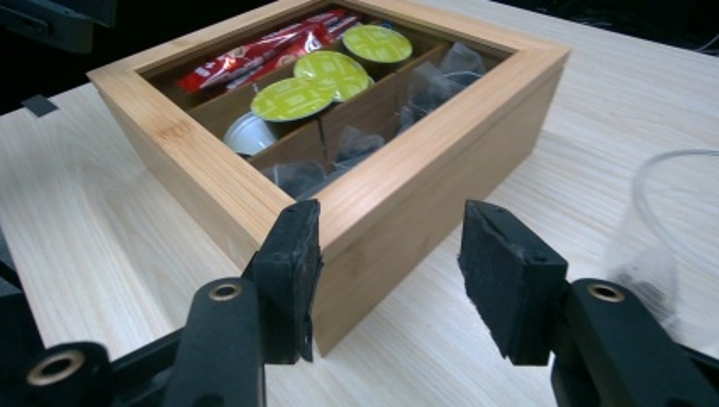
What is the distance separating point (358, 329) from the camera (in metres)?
0.208

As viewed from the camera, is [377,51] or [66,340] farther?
[377,51]

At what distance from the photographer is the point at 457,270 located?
0.753 ft

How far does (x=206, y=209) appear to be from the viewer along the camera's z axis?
198 mm

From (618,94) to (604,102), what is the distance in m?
0.023

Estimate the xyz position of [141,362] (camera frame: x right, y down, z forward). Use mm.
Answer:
(-36, 26, 61)

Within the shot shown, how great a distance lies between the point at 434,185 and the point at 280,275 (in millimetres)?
131

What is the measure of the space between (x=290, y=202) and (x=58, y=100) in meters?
0.398

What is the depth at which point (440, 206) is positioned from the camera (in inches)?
8.20

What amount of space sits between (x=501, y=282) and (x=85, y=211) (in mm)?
316

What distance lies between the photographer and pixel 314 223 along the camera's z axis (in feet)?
0.299

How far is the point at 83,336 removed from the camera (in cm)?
21.4

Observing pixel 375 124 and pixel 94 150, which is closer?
pixel 375 124

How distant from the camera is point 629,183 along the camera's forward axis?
0.890ft

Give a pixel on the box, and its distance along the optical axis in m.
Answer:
[399,204], 0.170 m

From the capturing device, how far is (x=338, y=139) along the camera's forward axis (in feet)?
0.777

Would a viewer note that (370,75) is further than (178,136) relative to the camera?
Yes

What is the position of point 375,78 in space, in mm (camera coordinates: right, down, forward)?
(13, -95, 282)
